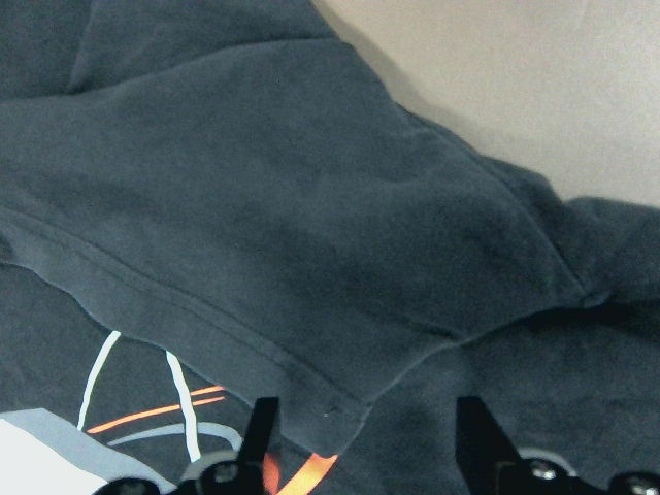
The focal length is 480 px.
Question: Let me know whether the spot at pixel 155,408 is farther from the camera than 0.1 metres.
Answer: Yes.

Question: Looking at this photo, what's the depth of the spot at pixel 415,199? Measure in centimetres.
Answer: The distance between the lens and the spot at pixel 415,199 is 16.6 centimetres.

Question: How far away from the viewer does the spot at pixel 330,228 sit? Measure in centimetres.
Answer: Relative to the camera, the spot at pixel 330,228 sits at a depth of 17.2 centimetres.

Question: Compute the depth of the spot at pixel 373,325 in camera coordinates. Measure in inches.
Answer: The estimated depth of the spot at pixel 373,325 from the camera is 6.9 inches.

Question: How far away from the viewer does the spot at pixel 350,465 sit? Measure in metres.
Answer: The estimated depth of the spot at pixel 350,465 from the camera is 0.183 metres.

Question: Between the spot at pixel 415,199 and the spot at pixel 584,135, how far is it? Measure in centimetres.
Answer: The straight-line distance between the spot at pixel 584,135 and the spot at pixel 415,199 is 6.9 centimetres.

